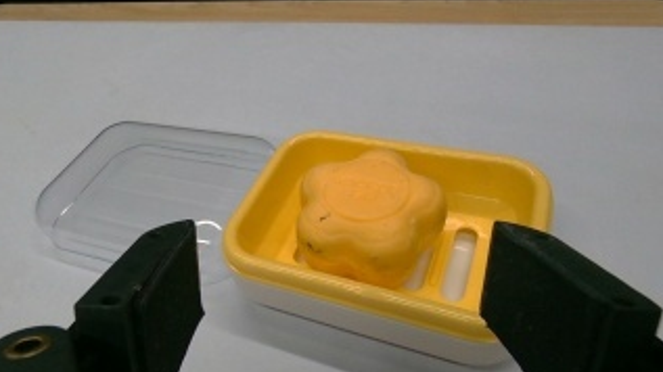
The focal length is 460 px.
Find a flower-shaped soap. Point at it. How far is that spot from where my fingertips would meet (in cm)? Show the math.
Where the fingertips would meet: pixel (338, 260), depth ≈ 11.2 cm
Flower-shaped soap: pixel (373, 214), depth ≈ 18.1 cm
Forward = object depth - fingertip depth = 18.1 - 11.2 = 6.9 cm
Right of the fingertips ≈ 1.9 cm
Down from the fingertips ≈ -1.4 cm
Total distance = sqrt(forward^2 + right^2 + down^2) = sqrt(6.9^2 + 1.9^2 + (-1.4)^2) = 7.3 cm
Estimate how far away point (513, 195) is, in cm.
20.7
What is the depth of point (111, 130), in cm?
33.0
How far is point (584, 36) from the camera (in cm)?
32.7
